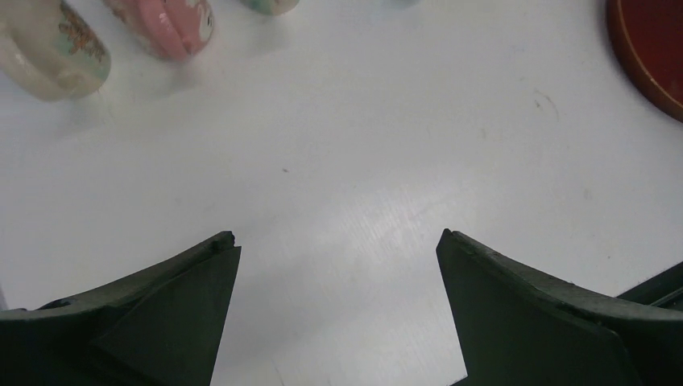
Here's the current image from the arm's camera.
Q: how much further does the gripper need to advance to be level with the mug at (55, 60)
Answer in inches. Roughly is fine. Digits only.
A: 8
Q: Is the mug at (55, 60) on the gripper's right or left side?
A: left
